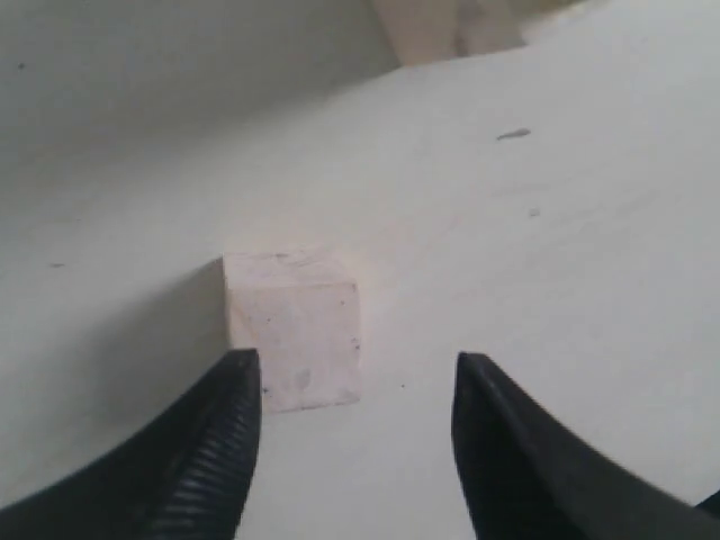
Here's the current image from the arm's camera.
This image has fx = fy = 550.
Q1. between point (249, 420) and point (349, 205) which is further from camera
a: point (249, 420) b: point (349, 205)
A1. b

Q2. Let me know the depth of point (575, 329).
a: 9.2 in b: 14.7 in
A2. a

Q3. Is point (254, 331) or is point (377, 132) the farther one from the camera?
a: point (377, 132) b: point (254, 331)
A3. a

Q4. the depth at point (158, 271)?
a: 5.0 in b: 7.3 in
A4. b

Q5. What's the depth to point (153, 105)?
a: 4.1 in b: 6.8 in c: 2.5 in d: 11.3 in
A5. b

